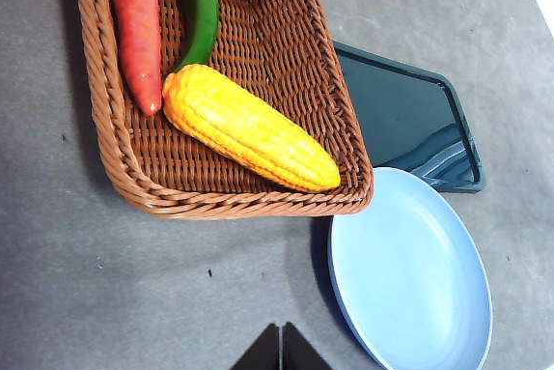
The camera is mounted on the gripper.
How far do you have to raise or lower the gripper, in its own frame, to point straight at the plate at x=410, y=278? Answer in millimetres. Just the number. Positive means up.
-117
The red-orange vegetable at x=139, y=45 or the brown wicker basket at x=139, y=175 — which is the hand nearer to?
brown wicker basket
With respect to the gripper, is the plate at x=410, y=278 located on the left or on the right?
right
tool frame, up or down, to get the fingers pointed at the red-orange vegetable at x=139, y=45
up
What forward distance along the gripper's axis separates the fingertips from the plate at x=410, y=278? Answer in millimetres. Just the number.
267
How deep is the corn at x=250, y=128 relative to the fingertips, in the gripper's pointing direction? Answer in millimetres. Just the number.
193
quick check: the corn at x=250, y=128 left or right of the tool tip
left
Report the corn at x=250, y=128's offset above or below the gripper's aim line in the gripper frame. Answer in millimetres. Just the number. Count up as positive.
+32
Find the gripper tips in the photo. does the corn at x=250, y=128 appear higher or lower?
higher
